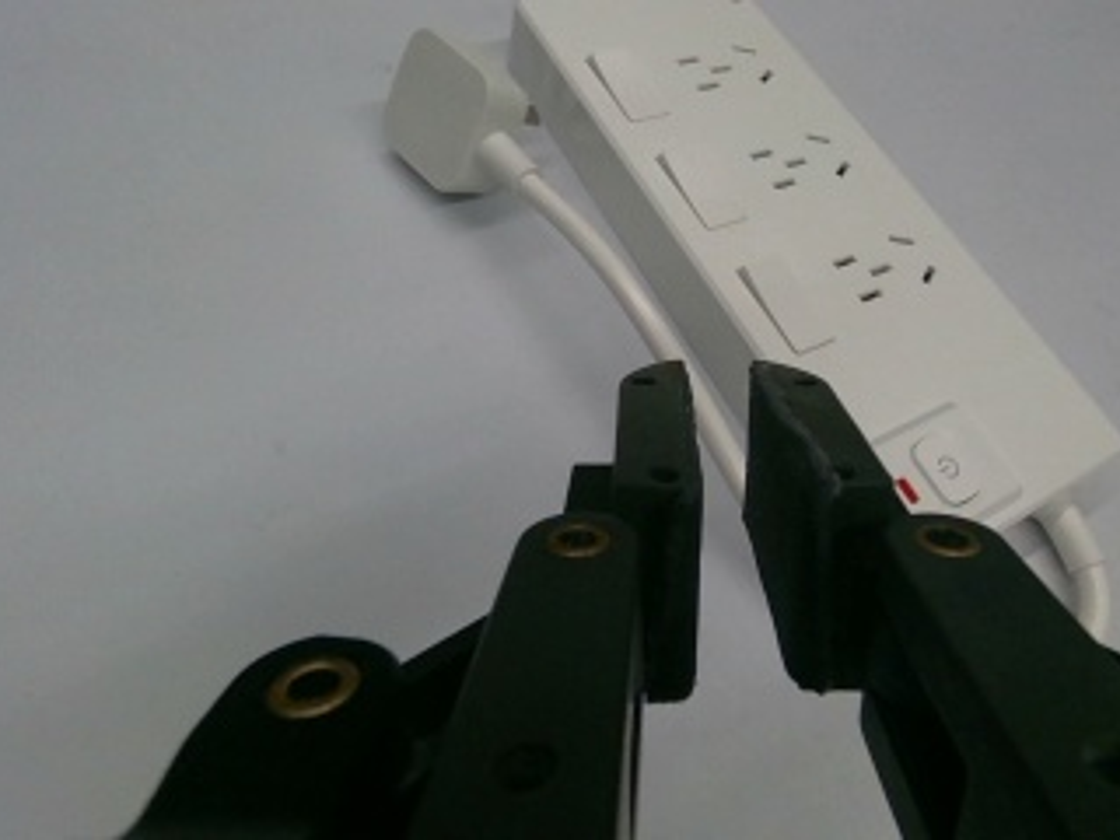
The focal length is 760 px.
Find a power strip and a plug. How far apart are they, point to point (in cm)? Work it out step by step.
Power strip: at (806, 267), depth ≈ 21.1 cm
Plug: at (456, 99), depth ≈ 20.7 cm
Offset in the image plane ≈ 10.6 cm
Depth offset = 21.1 - 20.7 = 0.4 cm
Distance = √(offset in the image plane² + depth offset²) = √(10.6² + 0.4²) = 10.6 cm
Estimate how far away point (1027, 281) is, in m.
0.264
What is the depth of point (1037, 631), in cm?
6.2
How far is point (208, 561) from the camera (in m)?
0.163
